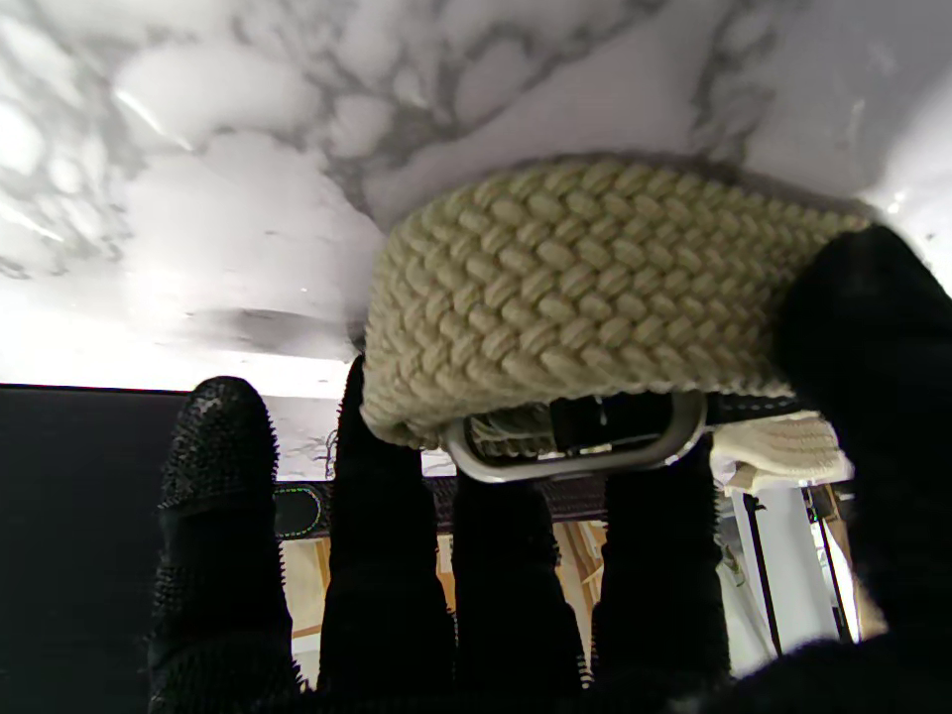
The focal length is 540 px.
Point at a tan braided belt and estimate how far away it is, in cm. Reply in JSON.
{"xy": [584, 279], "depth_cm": 7.2}
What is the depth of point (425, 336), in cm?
7.9
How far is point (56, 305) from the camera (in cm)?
10.3
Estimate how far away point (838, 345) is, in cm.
7.0
